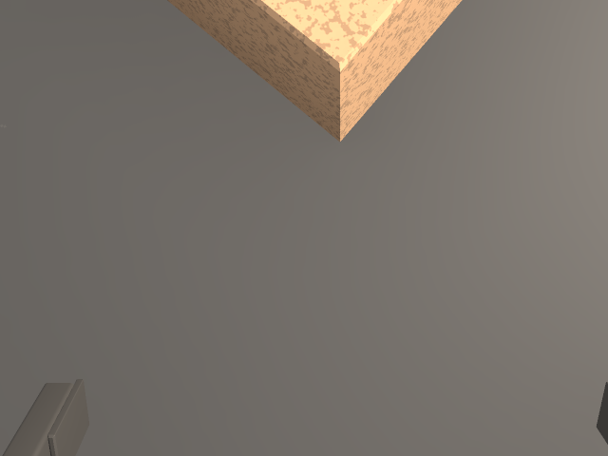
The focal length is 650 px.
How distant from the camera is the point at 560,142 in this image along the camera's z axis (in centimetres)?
14.3

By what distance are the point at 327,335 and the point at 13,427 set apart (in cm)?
7.2

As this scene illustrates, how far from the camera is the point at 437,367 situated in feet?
0.459

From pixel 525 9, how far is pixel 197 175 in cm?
8.3

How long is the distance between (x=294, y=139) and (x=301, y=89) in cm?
1.9

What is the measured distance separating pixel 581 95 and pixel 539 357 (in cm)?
5.8

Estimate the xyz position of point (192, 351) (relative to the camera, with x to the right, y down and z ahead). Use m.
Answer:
(-0.024, 0.027, 0.143)

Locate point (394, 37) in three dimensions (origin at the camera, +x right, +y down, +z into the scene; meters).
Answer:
(0.016, -0.034, 0.115)

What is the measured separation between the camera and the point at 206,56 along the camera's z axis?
0.492 ft

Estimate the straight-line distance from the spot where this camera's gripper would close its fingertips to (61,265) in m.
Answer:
0.070

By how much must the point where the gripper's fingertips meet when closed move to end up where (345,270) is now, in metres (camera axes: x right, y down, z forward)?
(0.001, -0.025, 0.017)

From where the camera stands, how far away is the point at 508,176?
14.3 cm

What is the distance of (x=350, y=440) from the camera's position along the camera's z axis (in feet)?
0.457

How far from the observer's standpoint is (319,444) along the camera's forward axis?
13.9 cm

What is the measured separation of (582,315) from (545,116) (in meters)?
0.044

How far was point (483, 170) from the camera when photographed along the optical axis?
0.144 metres

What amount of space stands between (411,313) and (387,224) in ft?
0.066

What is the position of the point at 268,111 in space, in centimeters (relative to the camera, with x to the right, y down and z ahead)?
(-0.8, -2.6, 14.8)

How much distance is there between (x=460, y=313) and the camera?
5.54 inches

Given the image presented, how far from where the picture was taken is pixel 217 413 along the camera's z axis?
14.1 centimetres
